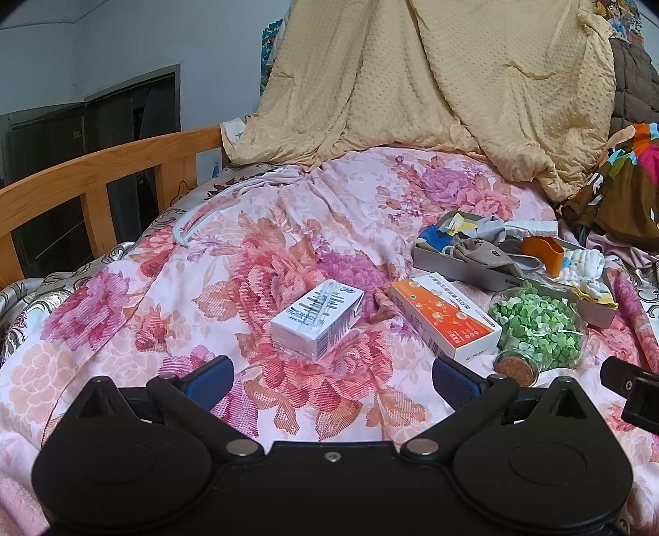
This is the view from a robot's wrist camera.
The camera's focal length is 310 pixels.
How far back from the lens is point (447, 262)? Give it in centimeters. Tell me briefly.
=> Roughly 46.2 cm from the viewpoint.
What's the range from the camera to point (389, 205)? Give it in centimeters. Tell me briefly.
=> Point (389, 205) sits about 66.4 cm away.
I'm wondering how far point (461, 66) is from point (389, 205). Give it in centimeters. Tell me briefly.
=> Roughly 64.3 cm in a straight line.
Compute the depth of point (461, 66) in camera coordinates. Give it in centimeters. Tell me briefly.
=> About 77.8 cm from the camera.
